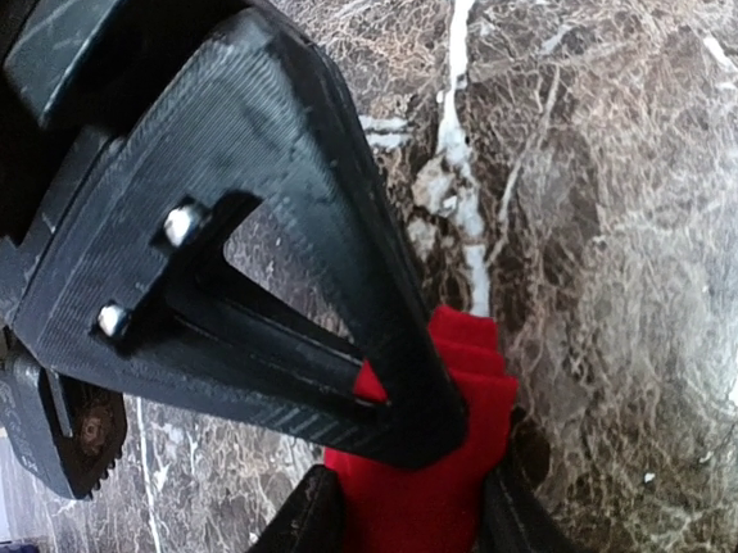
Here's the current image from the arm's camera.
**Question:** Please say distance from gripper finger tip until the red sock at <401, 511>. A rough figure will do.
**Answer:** The distance separating the red sock at <401, 511> from the fingertips is 1 centimetre.

